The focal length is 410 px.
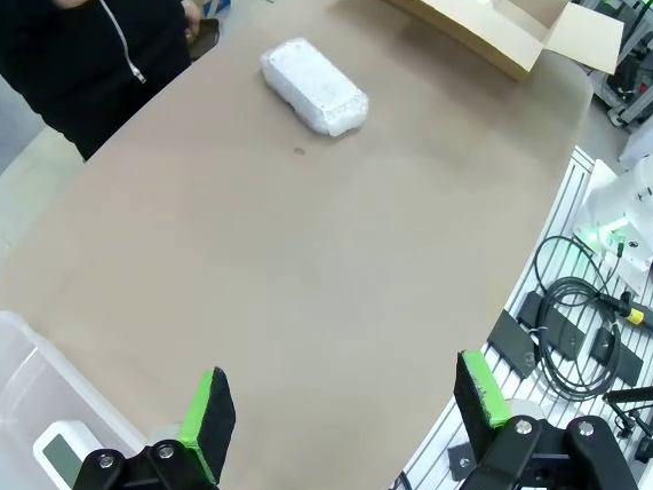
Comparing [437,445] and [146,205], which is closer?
[146,205]

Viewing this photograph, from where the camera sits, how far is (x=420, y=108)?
621mm

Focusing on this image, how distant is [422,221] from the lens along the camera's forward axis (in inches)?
21.94

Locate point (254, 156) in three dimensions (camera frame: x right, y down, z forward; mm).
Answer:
(-100, -123, 560)

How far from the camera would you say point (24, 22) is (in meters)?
0.387

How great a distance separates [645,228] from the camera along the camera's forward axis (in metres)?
0.657

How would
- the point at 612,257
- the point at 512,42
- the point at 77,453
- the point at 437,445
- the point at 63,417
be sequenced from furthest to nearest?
the point at 612,257 → the point at 437,445 → the point at 512,42 → the point at 63,417 → the point at 77,453

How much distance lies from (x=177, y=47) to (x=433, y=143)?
1.650 ft

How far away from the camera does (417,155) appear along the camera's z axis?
591 millimetres

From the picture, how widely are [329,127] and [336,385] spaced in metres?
0.333

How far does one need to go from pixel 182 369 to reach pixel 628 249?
2.816 ft

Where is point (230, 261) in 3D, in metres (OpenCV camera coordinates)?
(-0.120, 0.021, 0.509)

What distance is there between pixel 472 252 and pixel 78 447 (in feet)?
1.833

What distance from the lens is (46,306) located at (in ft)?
1.505

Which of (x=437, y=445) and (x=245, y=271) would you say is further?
(x=437, y=445)

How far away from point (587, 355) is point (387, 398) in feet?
1.550

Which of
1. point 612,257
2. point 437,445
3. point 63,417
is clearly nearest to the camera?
point 63,417

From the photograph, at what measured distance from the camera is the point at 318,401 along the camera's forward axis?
468 millimetres

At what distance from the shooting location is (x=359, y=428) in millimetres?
462

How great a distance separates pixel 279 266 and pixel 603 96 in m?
2.311

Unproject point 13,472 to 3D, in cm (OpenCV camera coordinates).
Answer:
(-40.5, 29.2, 36.3)

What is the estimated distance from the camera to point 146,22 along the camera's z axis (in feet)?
1.825

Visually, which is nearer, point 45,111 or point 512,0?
point 45,111
